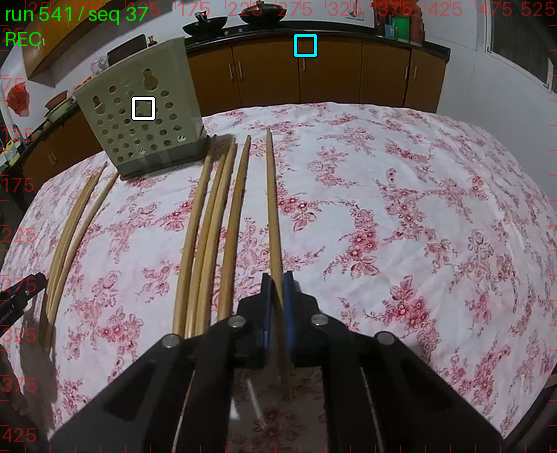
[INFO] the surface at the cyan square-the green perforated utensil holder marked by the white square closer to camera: The green perforated utensil holder marked by the white square.
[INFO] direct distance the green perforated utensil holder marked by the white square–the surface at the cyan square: 122.5 cm.
